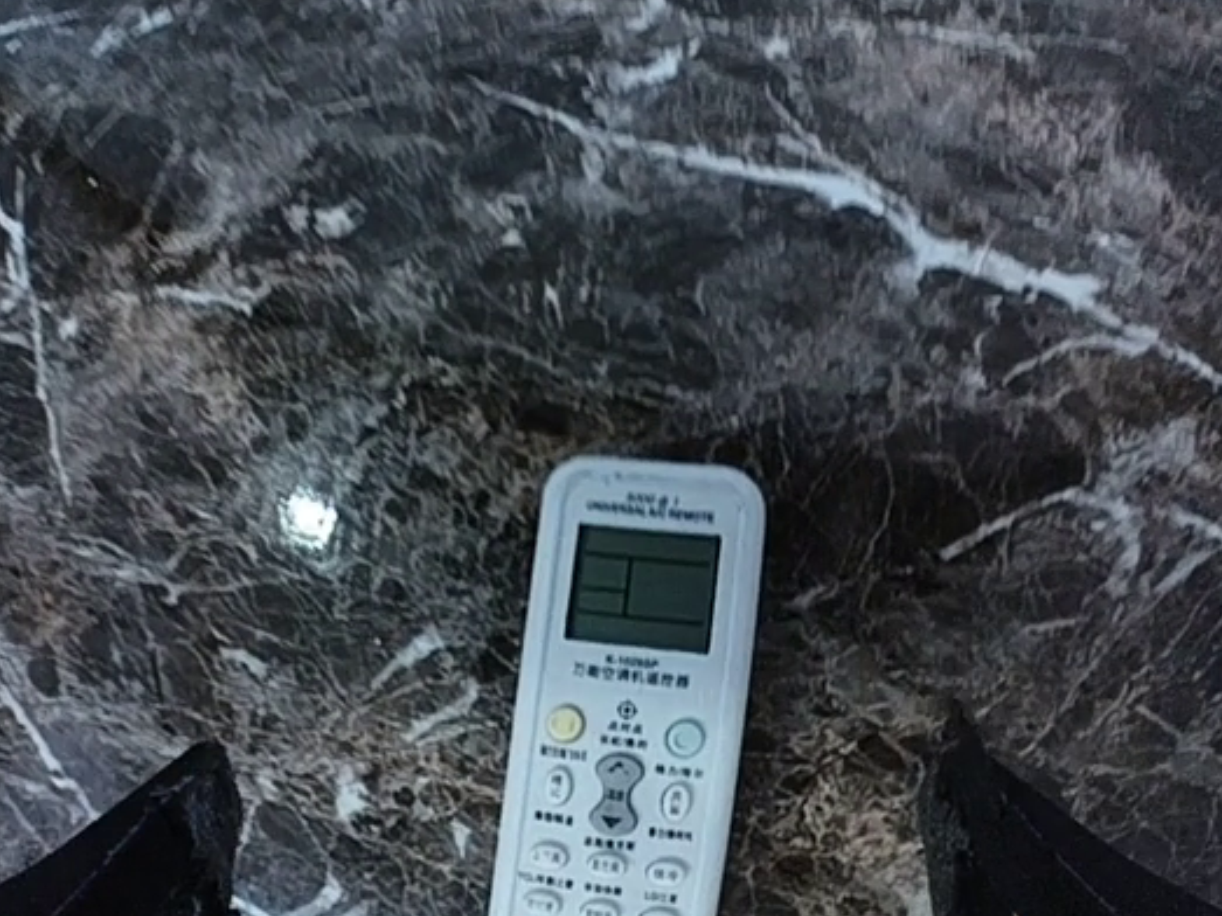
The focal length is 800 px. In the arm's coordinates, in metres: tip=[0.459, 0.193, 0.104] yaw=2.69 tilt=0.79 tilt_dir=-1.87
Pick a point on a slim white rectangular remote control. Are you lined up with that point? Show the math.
Slim white rectangular remote control: pixel (636, 653)
Where the gripper would land if it went straight down: (628, 744)
Error right in the image ≈ 0.002 m
Error up in the image ≈ 0.020 m
Image right, in the arm's axes = (cos(yaw), sin(yaw)) = (cos(2.69), sin(2.69)) = (-0.900, 0.436)
Image up, in the arm's axes = (-sin(yaw), cos(yaw)) = (-0.436, -0.900)
Move = error right * image right + error up * image up = 0.002 * (-0.900, 0.436) + 0.020 * (-0.436, -0.900) = (-0.011, -0.017) m
New position = tip + move = (0.459, 0.193) + (-0.011, -0.017) = (0.448, 0.176) m
Distance to move = sqrt((-0.011)^2 + (-0.017)^2) = 0.02025 m
Lined up (within 0.02 m)? 0.02025 >= 0.02, so no
